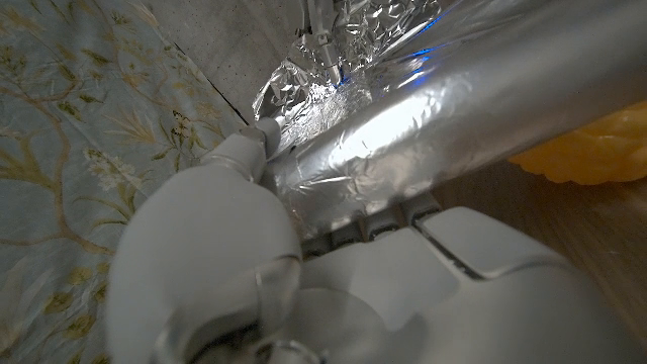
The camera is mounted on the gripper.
> Depth of point <104, 107> minus depth of point <101, 224>?
8.8 cm
> How far do you reckon point <228, 30> is from point <566, 166>?
97.7 cm
> Which of point <507, 222> and point <92, 192> is at the greater distance from the camera?
Point <92, 192>
> Quick one: point <228, 30> or point <566, 166>, which is farther out from the camera?
Point <228, 30>
